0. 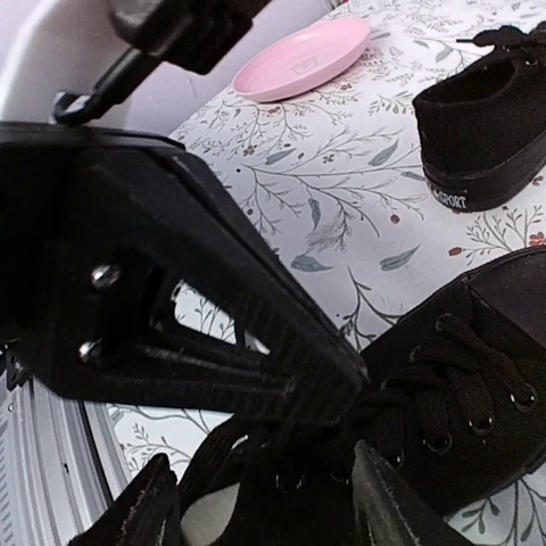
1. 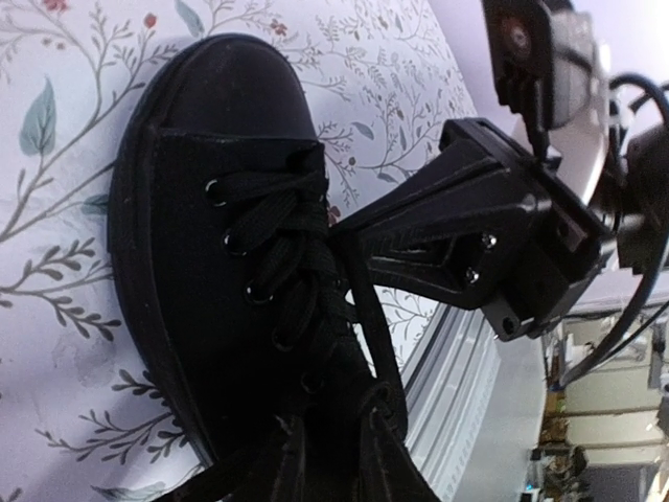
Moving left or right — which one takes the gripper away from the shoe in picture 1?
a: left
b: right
b: right
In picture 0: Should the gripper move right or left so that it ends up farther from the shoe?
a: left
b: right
a: left
